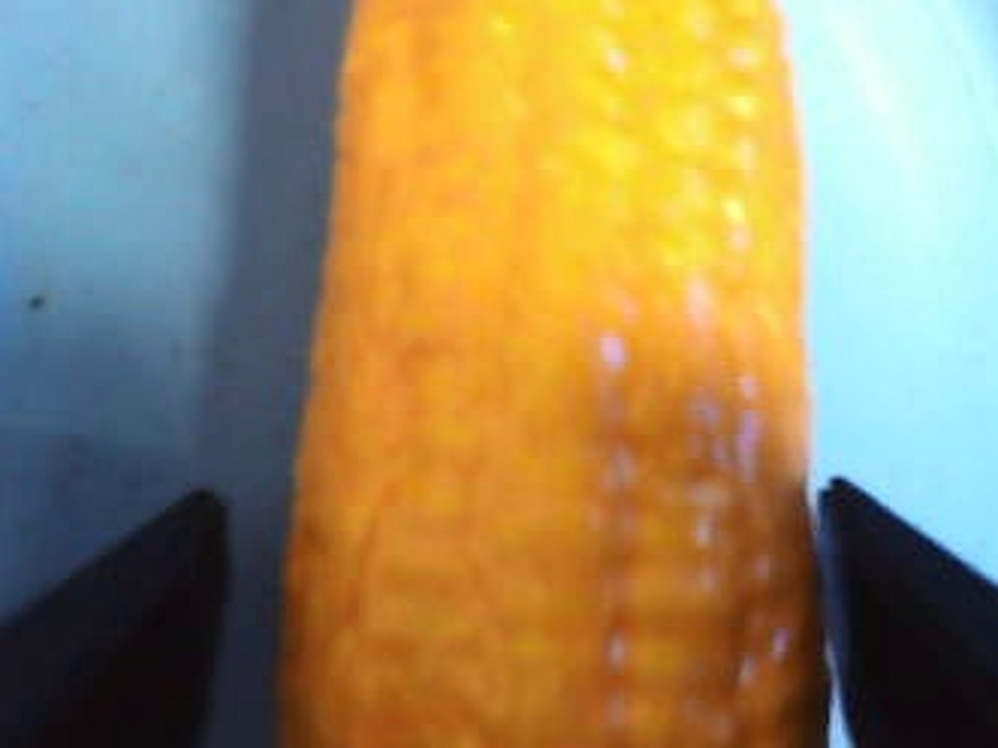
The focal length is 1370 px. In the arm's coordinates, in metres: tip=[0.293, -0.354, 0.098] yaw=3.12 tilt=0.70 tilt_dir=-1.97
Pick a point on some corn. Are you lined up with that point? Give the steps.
Corn: pixel (547, 318)
Going straight down, the gripper lands at: (537, 524)
Gap right in the image ≈ -0.004 m
Gap up in the image ≈ 0.015 m
Image right, in the arm's axes = (cos(yaw), sin(yaw)) = (cos(3.12), sin(3.12)) = (-1.000, 0.022)
Image up, in the arm's axes = (-sin(yaw), cos(yaw)) = (-0.022, -1.000)
Move = gap right · image right + gap up · image up = -0.004 · (-1.000, 0.022) + 0.015 · (-0.022, -1.000) = (0.004, -0.015) m
New position = tip + move = (0.293, -0.354) + (0.004, -0.015) = (0.297, -0.369) m
Distance to move = √(0.004² + (-0.015)²) = 0.016 m
Lined up (within 0.02 m)? 0.016 < 0.02, so yes
